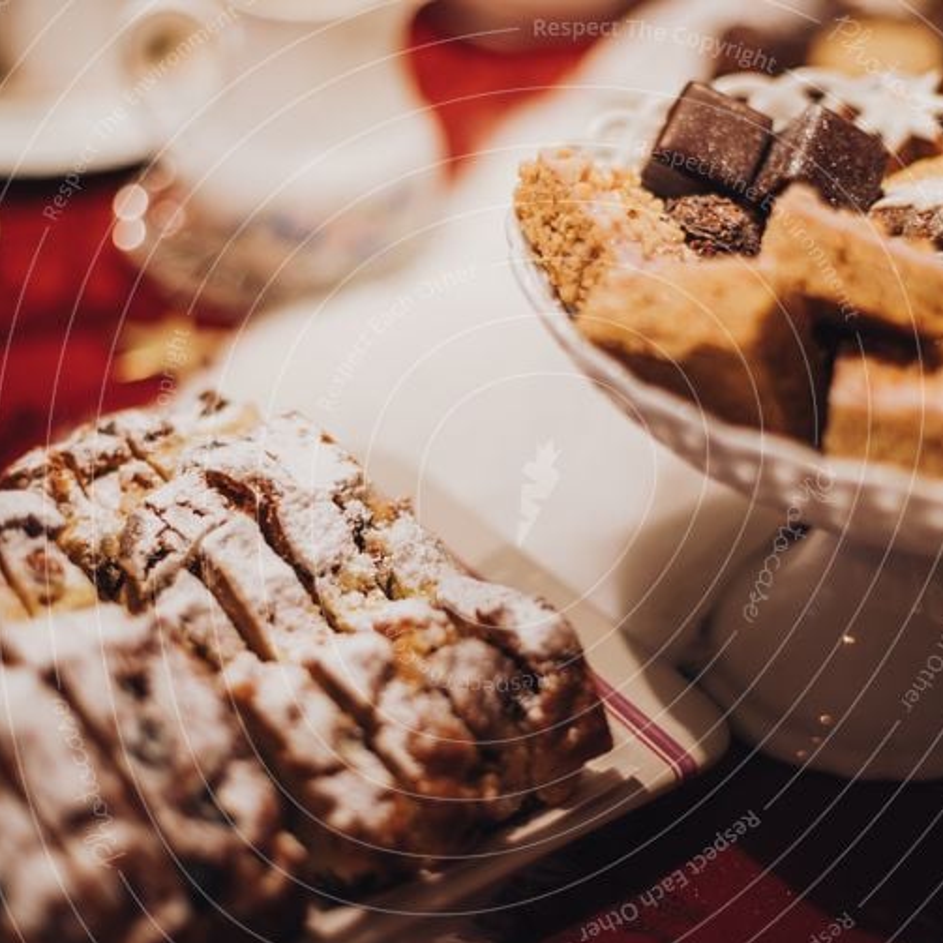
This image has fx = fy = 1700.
Question: If you measured straight from the chocolate-covered cookie at <823, 160> to point <360, 518> with a ruler, what would you get?
a) 14.7 cm b) 6.9 cm c) 10.1 cm
Answer: a)

Question: Please estimate how far the shortbread cookie at <715, 342> lies from the snowflake-shaped cookie at <898, 107>.
a) 51.4 cm b) 24.3 cm c) 109.0 cm d) 11.4 cm
Answer: d)

Question: the depth at the snowflake-shaped cookie at <898, 107>?
a) 30.6 cm b) 20.3 cm c) 13.4 cm d) 46.2 cm
Answer: d)

Question: What's the additional depth of point <105, 280> compared with the shortbread cookie at <715, 342>?
a) 7.1 cm b) 3.3 cm
Answer: a)

Question: the chocolate-covered cookie at <823, 160> further than 24 cm from cam
a) Yes b) No
Answer: a)

Question: How far into the scene is point <657, 666>, counting from the camera?
a) 85.1 cm b) 44.0 cm
Answer: b)

Question: Point <657, 666> to point <655, 45>, how far?
a) 38.2 cm b) 3.8 cm c) 17.8 cm d) 8.3 cm
Answer: c)

Question: i need the depth for point <360, 518>
a) 23.3 cm b) 12.9 cm c) 7.1 cm d) 42.3 cm
Answer: d)

